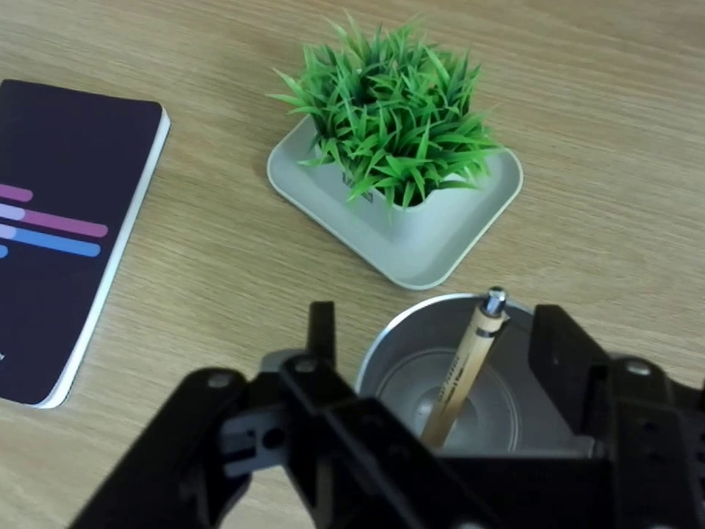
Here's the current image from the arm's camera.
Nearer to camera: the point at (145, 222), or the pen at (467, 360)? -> The pen at (467, 360) sits closer.
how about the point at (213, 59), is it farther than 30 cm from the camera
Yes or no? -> Yes.
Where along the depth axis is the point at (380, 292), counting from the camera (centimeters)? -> Somewhere near 32.0 cm.
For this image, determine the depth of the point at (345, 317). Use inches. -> Maybe 12.5 in.
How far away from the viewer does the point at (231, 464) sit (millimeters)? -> The camera is 112 mm from the point at (231, 464).
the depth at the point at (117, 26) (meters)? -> Somewhere near 0.389 m.
